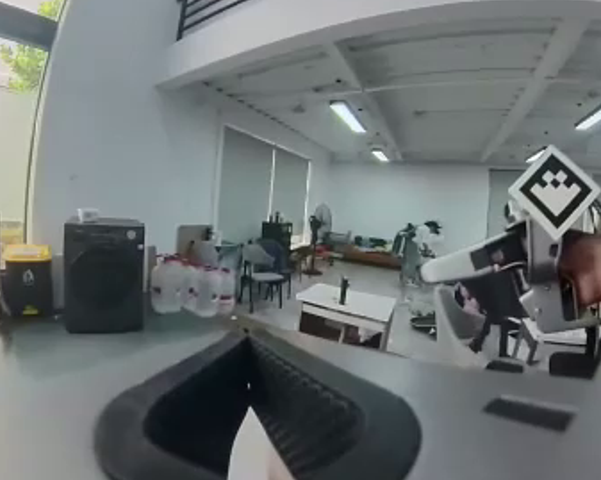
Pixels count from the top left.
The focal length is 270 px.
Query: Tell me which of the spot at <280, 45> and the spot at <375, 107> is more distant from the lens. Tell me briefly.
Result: The spot at <375, 107>, by depth.
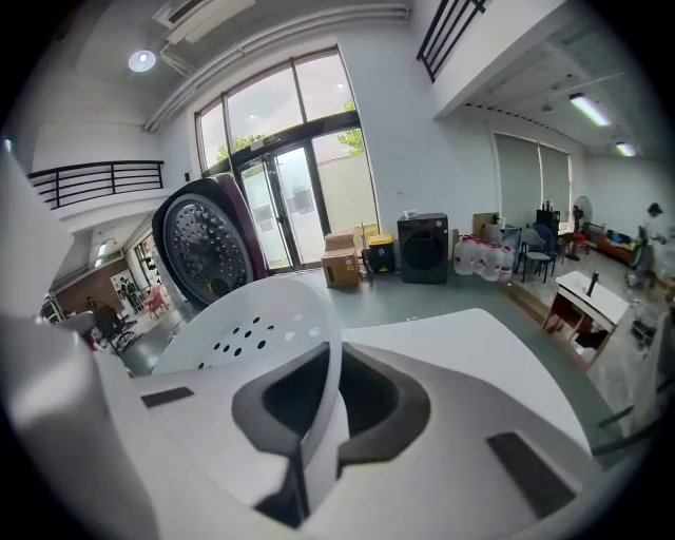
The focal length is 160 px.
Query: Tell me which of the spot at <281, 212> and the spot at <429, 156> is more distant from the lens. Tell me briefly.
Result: The spot at <281, 212>, by depth.
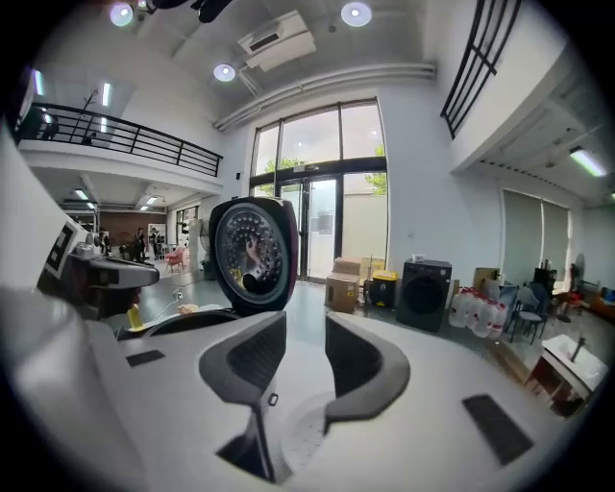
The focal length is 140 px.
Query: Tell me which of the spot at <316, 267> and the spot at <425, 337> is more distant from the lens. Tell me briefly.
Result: The spot at <316, 267>, by depth.
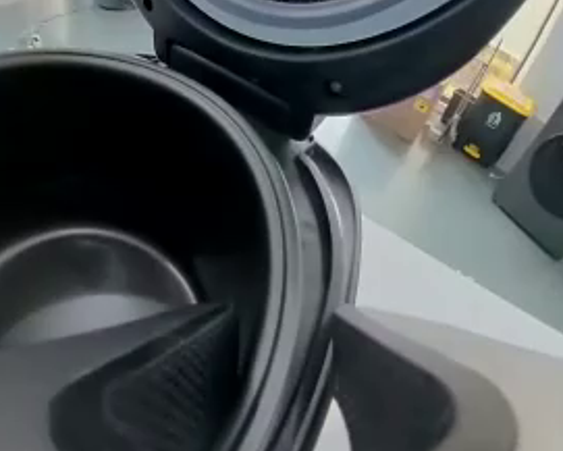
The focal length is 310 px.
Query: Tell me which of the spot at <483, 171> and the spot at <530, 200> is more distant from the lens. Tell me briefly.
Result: The spot at <483, 171>, by depth.
